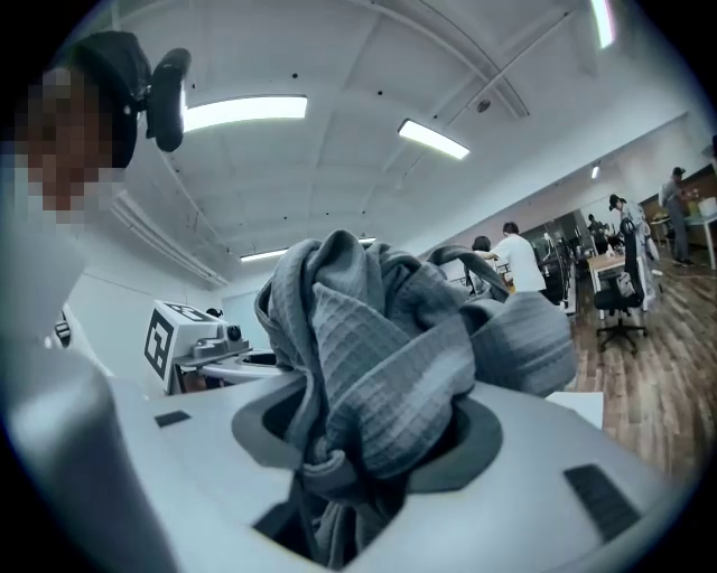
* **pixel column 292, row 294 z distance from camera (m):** 0.1
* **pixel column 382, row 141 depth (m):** 2.5
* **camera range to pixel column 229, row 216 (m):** 3.1
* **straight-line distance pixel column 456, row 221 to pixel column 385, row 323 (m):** 4.4
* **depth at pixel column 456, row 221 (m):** 3.6
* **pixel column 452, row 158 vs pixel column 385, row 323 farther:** pixel column 452, row 158
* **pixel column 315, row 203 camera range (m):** 3.7
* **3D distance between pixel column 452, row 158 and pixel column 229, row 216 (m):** 5.1
